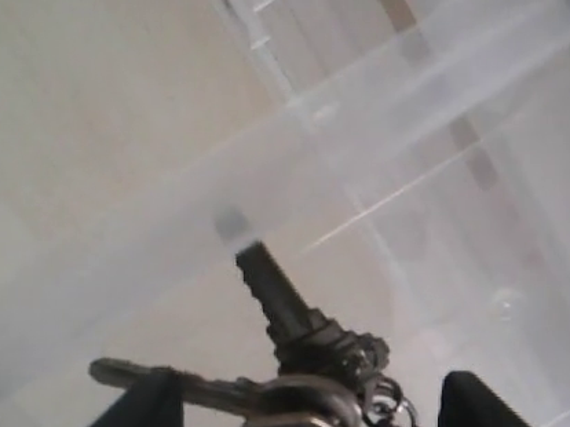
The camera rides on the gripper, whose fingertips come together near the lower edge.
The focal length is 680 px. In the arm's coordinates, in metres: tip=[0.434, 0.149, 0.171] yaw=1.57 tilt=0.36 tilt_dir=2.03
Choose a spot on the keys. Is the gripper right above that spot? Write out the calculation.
Keys: at (299, 409)
Where the gripper would land: (293, 381)
Offset right in the image: about 0.001 m
Offset up in the image: about -0.006 m
Image right, in the arm's axes = (cos(yaw), sin(yaw)) = (cos(1.57), sin(1.57)) = (0.001, 1.000)
Image up, in the arm's axes = (-sin(yaw), cos(yaw)) = (-1.000, 0.001)
Move = offset right * image right + offset up * image up = 0.001 * (0.001, 1.000) + (-0.006) * (-1.000, 0.001) = (0.006, 0.001) m
Target = tip + move = (0.434, 0.149) + (0.006, 0.001) = (0.440, 0.150) m
Distance to move = sqrt(0.006^2 + 0.001^2) = 0.006 m
Lined up (within 0.02 m)? 0.006 < 0.02, so yes
